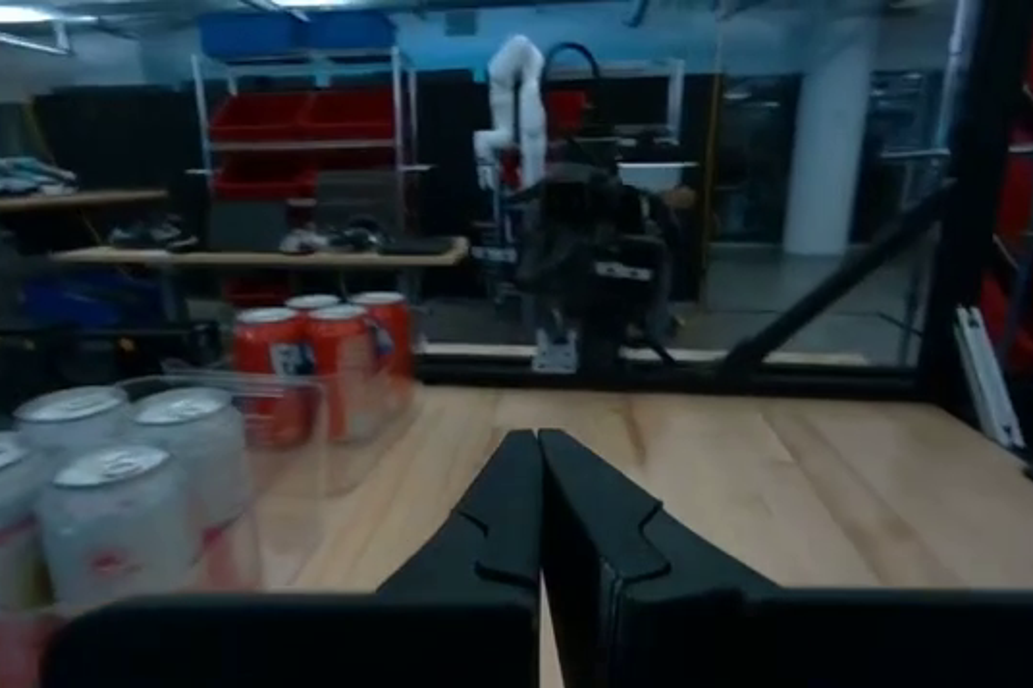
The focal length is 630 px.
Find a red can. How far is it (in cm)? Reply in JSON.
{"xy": [338, 328], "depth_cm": 57.2}
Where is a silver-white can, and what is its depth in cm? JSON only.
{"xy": [187, 421], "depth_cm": 33.7}
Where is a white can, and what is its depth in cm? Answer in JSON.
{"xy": [118, 530], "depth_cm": 26.8}
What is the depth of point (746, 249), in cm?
450.3
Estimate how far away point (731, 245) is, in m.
4.507
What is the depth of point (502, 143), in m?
2.878
